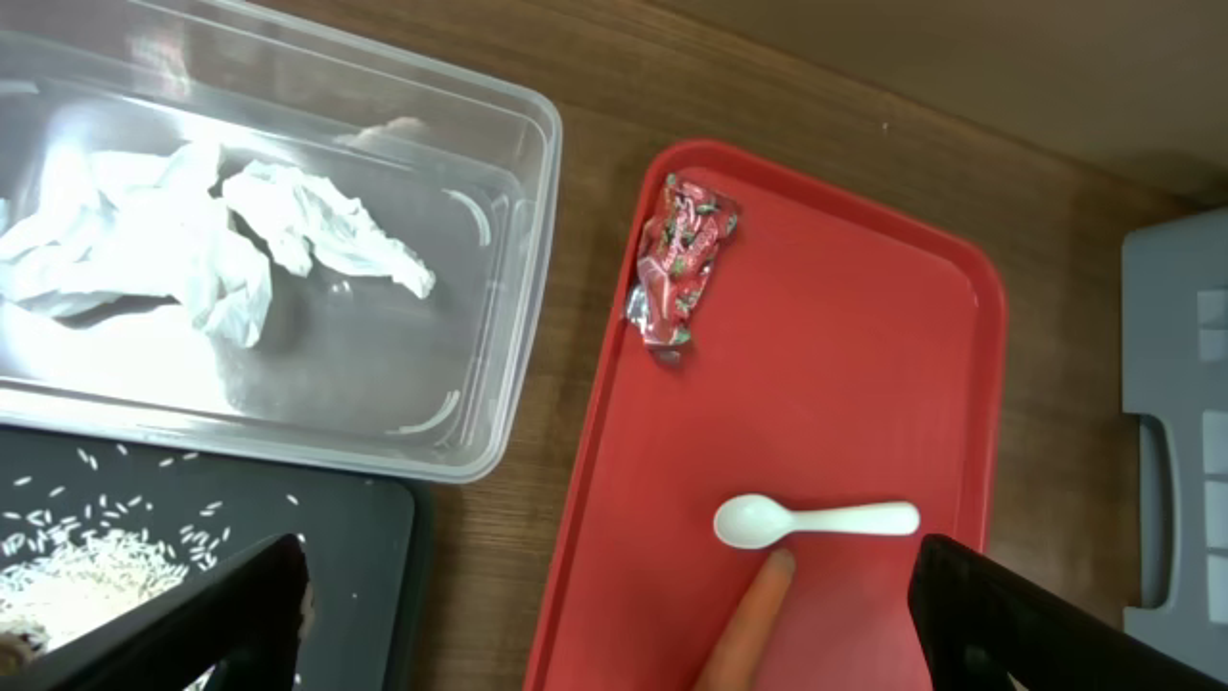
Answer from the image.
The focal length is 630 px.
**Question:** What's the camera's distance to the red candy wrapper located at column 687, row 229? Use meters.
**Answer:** I'd estimate 0.403 m.

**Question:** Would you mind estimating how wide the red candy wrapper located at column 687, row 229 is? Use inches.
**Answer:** Around 1.9 in across.

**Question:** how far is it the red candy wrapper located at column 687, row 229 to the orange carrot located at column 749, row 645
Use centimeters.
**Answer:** That's roughly 25.6 cm.

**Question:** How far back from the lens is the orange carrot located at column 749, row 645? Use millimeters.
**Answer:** The orange carrot located at column 749, row 645 sits about 362 mm away.

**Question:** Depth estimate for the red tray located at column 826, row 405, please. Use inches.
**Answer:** Somewhere near 16.9 in.

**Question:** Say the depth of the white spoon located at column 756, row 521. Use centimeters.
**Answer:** Estimated at 38.6 cm.

